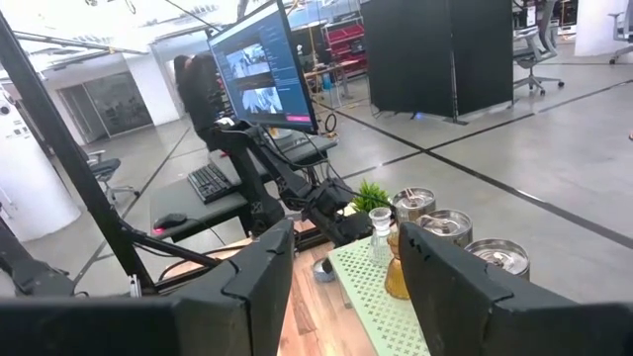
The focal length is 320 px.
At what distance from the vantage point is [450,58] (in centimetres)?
385.6

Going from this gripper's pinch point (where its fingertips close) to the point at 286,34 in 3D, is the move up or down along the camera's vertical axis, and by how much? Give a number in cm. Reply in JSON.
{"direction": "up", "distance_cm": 48.6}

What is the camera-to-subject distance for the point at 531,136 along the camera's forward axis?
3320 millimetres

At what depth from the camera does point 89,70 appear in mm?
5313

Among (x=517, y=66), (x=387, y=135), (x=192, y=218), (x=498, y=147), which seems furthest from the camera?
(x=517, y=66)

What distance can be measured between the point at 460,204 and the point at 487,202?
194mm

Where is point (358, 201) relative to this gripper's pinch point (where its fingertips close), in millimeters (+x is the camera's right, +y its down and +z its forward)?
(104, 39, 760)

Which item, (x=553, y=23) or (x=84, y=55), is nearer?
(x=553, y=23)

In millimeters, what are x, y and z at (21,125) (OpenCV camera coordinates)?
(-3572, -663, 3857)

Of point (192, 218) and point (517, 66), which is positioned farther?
point (517, 66)

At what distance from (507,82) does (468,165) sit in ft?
6.04

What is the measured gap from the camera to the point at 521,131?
352.6cm

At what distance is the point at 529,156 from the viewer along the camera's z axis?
116.69 inches

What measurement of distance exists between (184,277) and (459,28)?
4022 millimetres

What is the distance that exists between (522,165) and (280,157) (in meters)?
2.82

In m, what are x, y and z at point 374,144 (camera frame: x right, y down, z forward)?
(0.765, -0.460, 4.234)

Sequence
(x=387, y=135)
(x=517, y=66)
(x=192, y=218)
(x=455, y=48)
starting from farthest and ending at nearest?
(x=517, y=66) → (x=387, y=135) → (x=455, y=48) → (x=192, y=218)

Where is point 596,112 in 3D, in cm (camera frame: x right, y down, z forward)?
(306.7, -73.9, 347.7)

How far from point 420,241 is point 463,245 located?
1.428 ft

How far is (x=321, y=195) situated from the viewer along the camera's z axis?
741 millimetres

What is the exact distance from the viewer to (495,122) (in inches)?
154.51

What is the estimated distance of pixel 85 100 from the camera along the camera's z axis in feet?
17.72

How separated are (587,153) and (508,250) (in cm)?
316.8

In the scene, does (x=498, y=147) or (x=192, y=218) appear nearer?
(x=192, y=218)

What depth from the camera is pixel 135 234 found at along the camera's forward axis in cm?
82.2

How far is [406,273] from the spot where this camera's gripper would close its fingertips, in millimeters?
23

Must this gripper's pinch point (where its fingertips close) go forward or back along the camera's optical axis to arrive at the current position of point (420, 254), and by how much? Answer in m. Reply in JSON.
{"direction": "back", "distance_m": 0.022}
